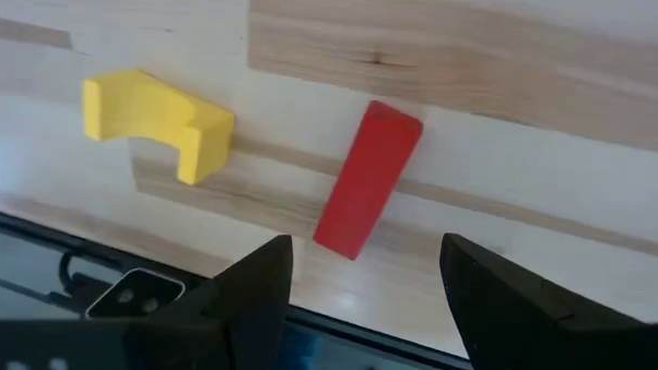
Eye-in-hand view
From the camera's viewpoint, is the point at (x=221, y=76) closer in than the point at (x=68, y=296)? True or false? true
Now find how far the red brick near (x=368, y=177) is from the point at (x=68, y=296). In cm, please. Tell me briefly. About 21.6 centimeters.
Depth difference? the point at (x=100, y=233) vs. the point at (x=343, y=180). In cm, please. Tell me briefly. Something like 8.6 centimeters.
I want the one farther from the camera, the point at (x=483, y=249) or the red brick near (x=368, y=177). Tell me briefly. That's the red brick near (x=368, y=177).
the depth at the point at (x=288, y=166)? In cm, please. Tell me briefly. About 18.2 centimeters from the camera.
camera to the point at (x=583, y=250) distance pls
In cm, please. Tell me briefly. 16.2 centimeters or so.
